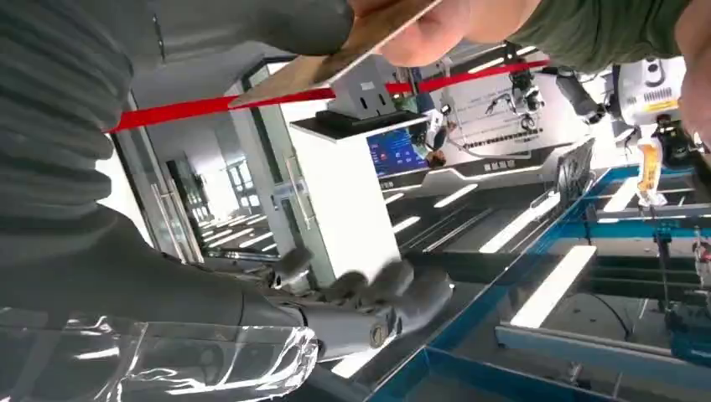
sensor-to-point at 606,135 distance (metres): 5.41
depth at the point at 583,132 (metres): 5.55
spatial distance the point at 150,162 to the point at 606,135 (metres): 6.02
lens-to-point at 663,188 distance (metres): 1.59
